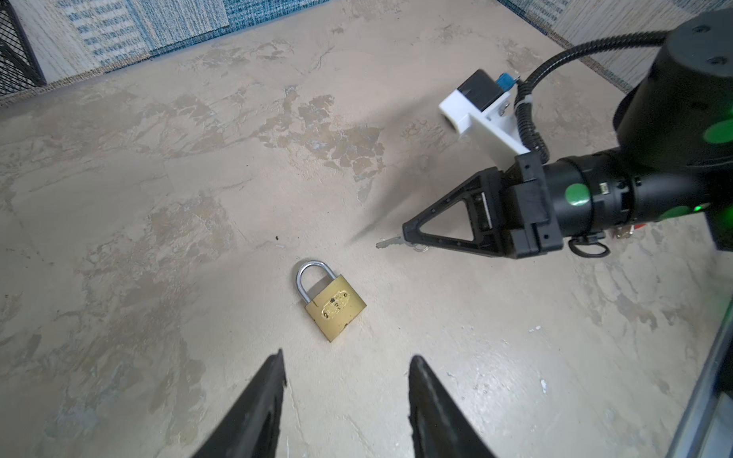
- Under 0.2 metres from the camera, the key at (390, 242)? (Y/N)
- N
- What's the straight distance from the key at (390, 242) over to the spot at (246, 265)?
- roughly 0.157 metres
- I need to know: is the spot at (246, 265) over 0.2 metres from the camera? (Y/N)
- Y
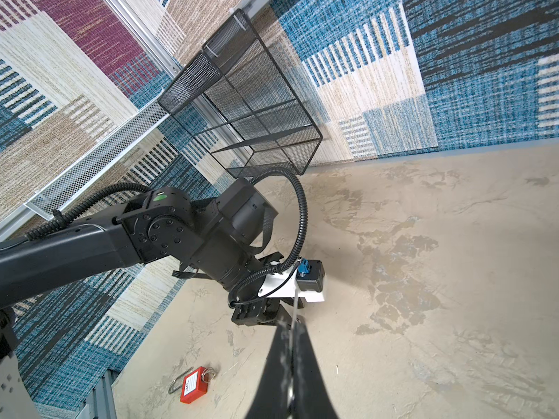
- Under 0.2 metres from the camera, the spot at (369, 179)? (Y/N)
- N
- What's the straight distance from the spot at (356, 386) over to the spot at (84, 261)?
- roughly 0.340 metres
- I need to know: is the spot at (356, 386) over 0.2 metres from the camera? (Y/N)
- Y
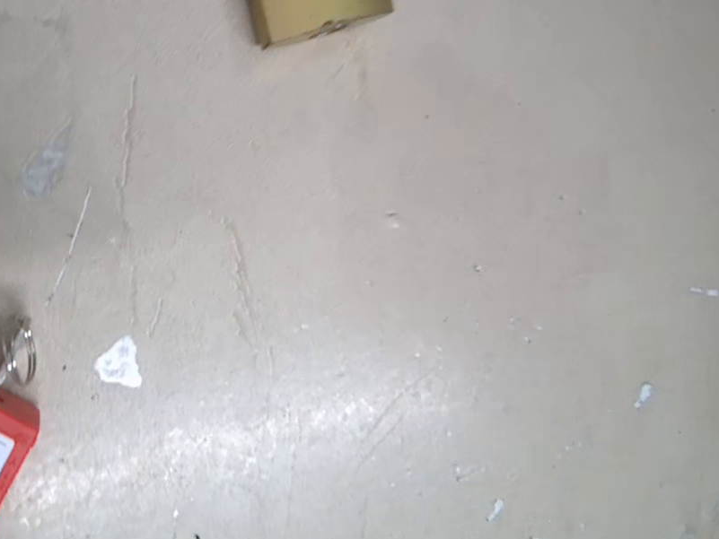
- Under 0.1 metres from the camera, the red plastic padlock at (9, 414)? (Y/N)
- N
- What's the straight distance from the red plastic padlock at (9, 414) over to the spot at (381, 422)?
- roughly 0.144 metres
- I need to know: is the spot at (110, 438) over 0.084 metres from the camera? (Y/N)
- Y
